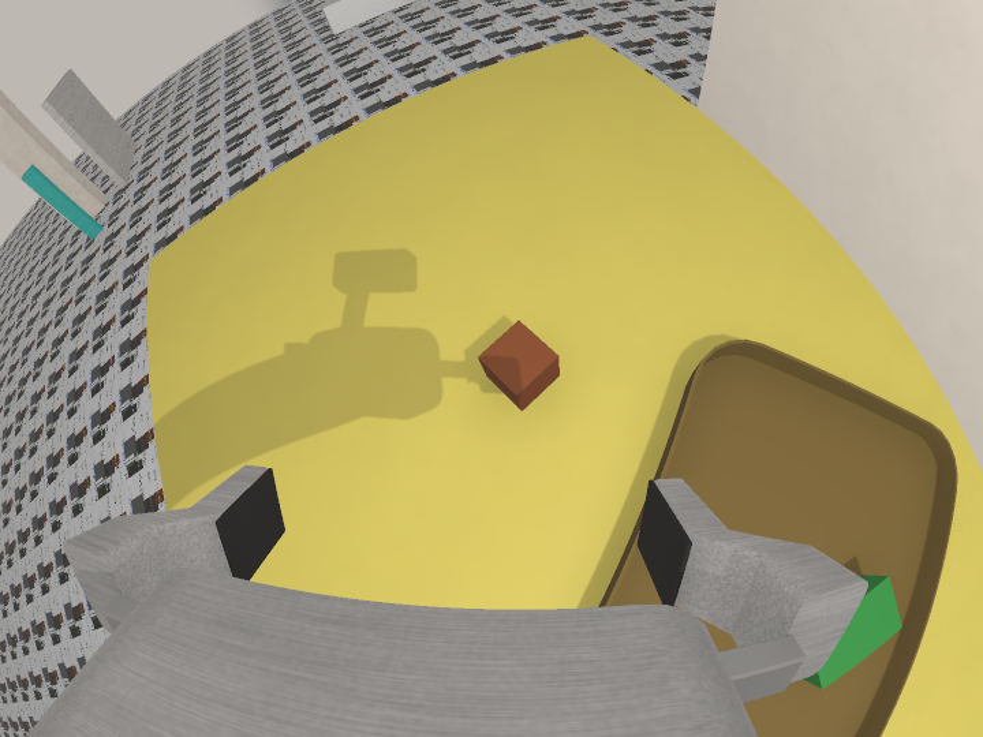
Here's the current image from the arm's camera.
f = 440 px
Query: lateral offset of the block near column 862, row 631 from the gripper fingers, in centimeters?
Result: right by 24.9 cm
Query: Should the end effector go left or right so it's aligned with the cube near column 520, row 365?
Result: right
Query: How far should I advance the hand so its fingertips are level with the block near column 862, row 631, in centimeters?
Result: 5.2 cm
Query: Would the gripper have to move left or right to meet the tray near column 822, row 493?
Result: right
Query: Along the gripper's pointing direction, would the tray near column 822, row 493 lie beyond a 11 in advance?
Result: no
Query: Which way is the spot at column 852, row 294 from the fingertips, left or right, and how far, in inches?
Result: right by 12.8 in
